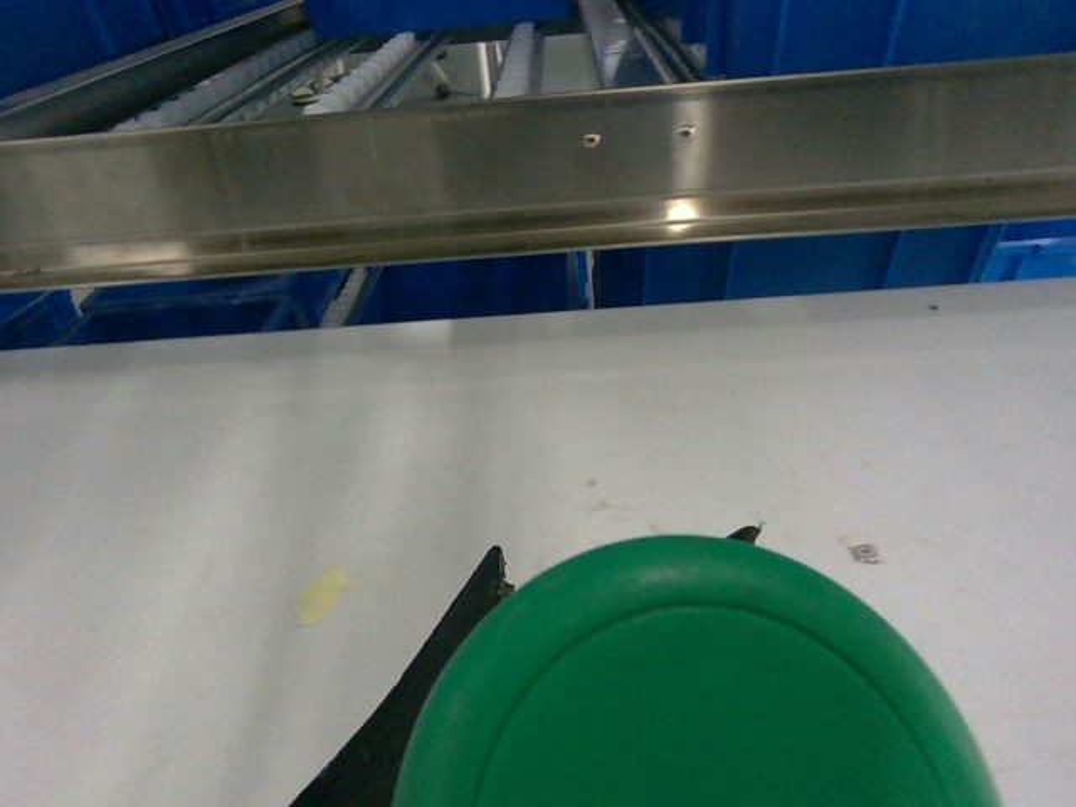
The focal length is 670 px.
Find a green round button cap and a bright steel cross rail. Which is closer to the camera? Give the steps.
Green round button cap: pixel (663, 671), depth ~ 7.3 cm
Bright steel cross rail: pixel (1006, 110), depth ~ 39.2 cm
Comparison: 7.3 < 39.2
Answer: green round button cap
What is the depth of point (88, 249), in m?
0.450
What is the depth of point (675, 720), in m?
0.069
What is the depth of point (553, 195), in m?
0.427
